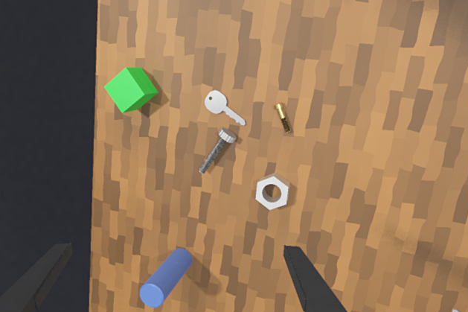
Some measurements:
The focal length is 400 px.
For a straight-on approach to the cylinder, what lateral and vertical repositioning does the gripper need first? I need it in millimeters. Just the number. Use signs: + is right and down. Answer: (-32, 160)
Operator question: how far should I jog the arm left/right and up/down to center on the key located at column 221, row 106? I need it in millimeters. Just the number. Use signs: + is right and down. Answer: (27, -11)
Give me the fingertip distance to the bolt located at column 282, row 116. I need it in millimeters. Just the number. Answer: 272
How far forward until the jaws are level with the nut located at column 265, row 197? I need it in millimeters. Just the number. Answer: 253
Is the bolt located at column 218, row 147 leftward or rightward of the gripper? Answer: right
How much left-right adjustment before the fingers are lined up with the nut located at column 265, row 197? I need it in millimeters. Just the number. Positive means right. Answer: 75
